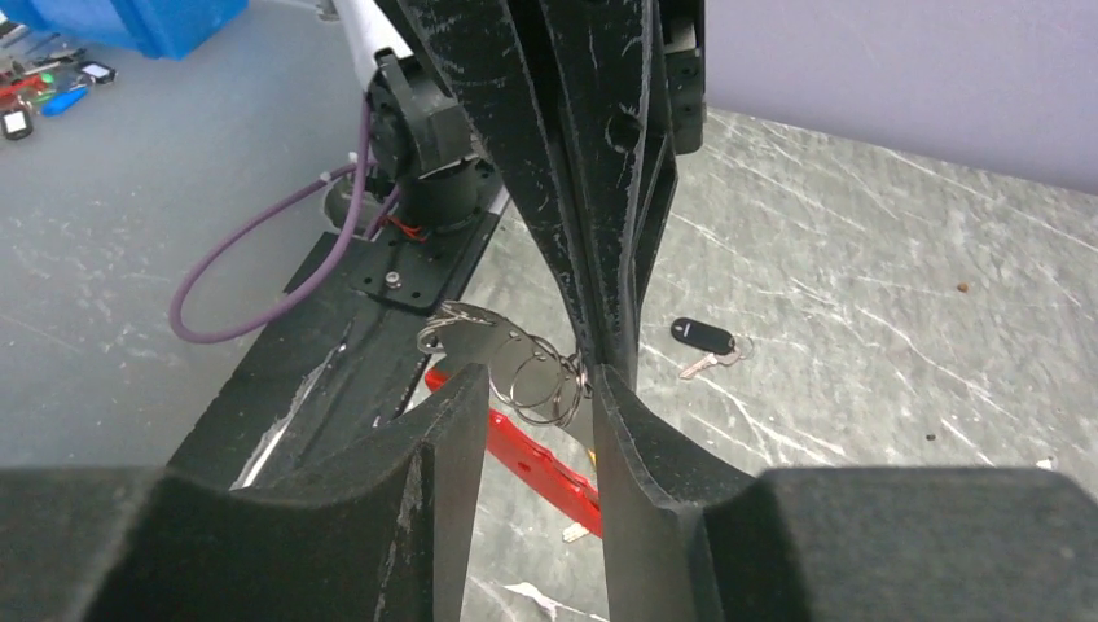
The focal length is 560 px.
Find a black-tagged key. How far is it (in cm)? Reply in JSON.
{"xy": [695, 333], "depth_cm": 42.9}
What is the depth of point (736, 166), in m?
0.55
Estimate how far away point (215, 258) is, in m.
0.44
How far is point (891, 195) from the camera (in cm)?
53.8
